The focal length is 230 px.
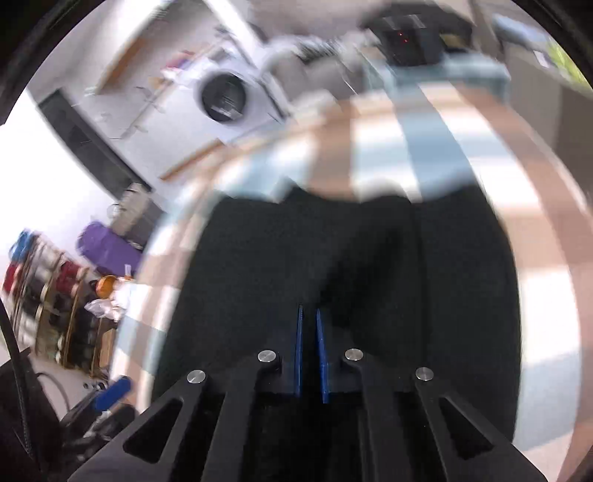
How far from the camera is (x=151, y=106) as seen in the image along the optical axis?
1789 millimetres

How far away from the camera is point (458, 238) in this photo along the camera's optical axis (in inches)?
5.52

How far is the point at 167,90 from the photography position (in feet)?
5.339

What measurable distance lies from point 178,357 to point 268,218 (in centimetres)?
16.6

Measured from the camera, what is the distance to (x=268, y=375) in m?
0.068

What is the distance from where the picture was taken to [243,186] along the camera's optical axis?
31.9 centimetres

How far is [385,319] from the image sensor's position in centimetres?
13.4

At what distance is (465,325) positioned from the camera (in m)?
0.109

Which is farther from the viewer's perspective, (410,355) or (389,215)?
(389,215)

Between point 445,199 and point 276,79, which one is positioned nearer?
point 445,199

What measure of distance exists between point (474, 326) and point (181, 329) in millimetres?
243

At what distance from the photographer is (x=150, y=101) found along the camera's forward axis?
1723mm

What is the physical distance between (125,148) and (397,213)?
3.666m

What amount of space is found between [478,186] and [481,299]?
0.354 feet

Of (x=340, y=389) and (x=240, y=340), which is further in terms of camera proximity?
(x=240, y=340)

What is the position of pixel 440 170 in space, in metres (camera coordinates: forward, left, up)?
(0.181, -0.131, 0.081)

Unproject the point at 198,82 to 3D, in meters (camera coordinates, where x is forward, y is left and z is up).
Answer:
(1.507, 1.017, 1.628)
